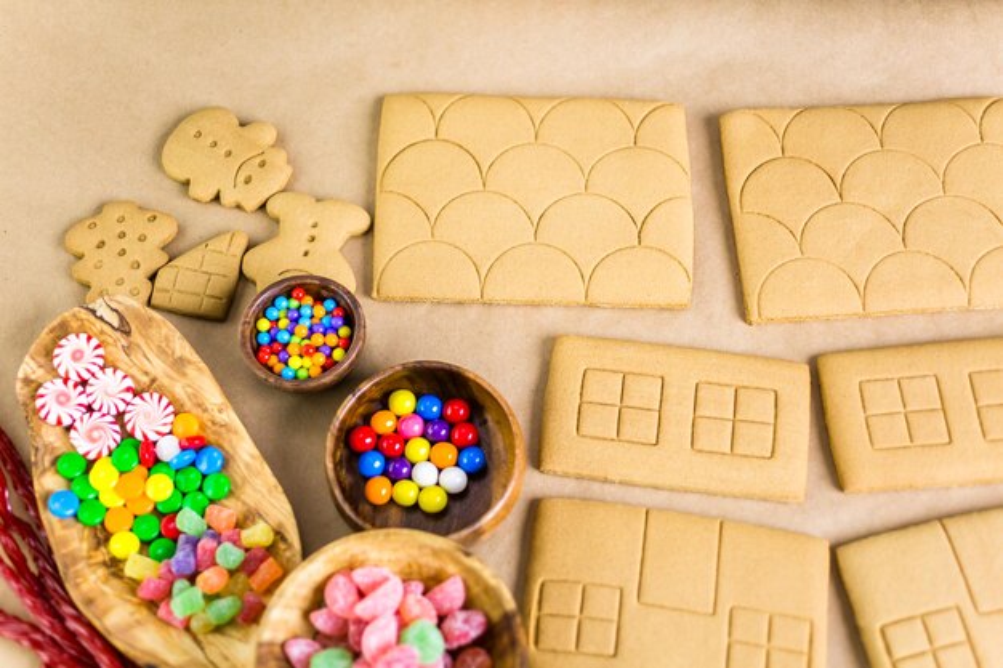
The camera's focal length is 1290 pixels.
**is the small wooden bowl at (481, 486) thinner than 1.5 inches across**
no

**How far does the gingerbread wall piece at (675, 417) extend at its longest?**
4.8 inches

